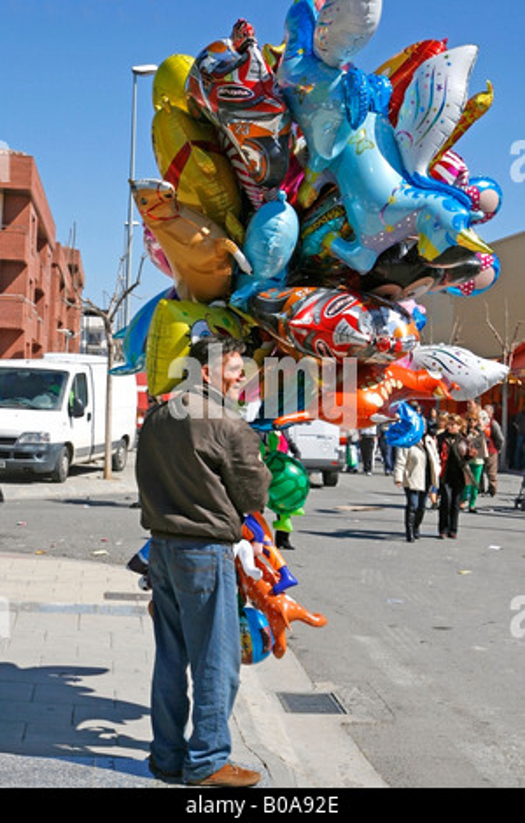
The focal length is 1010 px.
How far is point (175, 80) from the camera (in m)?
5.281
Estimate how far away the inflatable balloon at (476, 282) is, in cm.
567.2
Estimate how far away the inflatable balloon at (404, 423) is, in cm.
594.1
